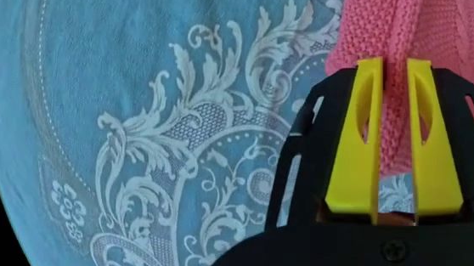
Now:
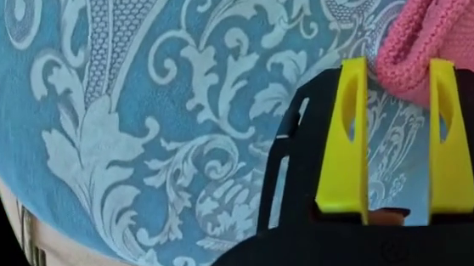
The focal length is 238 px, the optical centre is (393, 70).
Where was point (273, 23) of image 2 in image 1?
[235, 229]
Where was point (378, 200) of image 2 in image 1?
hidden
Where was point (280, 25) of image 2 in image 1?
[240, 227]
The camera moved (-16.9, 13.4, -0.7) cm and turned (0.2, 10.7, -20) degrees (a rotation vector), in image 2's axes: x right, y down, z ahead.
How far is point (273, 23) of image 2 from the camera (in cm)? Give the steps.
In image 1: (235, 229)
Lens distortion: too large to triangulate
Depth ≈ 15.8 cm
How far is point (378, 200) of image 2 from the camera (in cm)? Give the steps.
In image 1: hidden, so can't triangulate
Depth ≈ 35.5 cm
